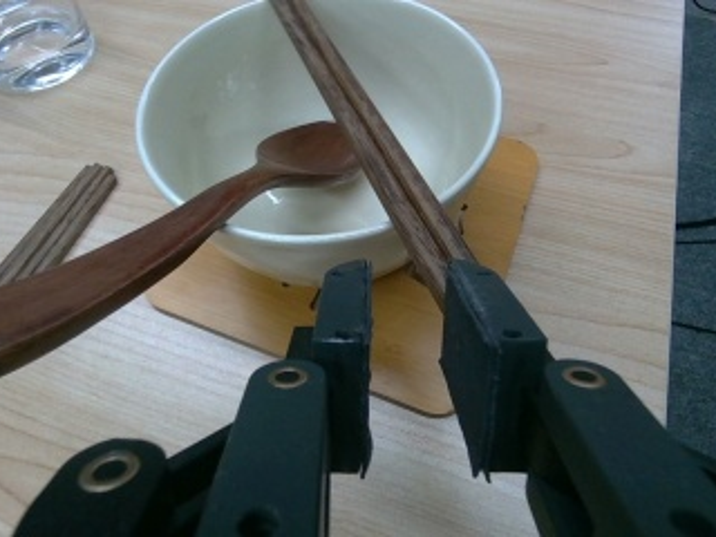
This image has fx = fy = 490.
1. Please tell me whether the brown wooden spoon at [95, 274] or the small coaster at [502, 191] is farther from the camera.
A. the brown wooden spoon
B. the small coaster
B. the small coaster
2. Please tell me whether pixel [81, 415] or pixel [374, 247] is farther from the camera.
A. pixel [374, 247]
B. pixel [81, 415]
B. pixel [81, 415]
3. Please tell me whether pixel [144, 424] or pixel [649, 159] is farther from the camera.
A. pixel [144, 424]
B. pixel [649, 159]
B. pixel [649, 159]
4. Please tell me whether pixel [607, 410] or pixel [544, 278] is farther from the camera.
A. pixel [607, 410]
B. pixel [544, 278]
B. pixel [544, 278]
